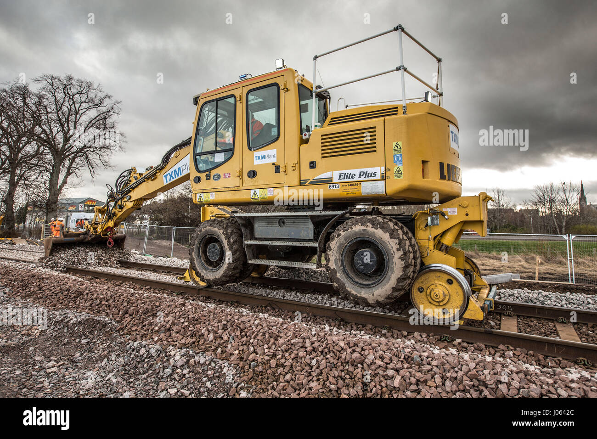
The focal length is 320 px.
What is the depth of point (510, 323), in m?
4.88
